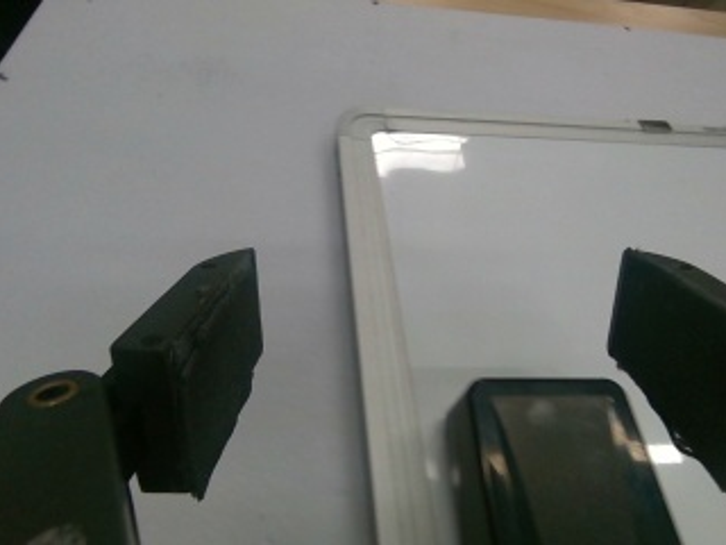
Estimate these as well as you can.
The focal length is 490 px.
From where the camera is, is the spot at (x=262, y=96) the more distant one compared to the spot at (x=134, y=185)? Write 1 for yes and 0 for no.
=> 1
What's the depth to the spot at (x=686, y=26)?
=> approx. 40.4 centimeters
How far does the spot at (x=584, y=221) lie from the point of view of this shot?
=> approx. 22.6 centimeters
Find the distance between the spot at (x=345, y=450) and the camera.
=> approx. 15.9 centimeters
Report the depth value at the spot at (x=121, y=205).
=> approx. 21.1 centimeters
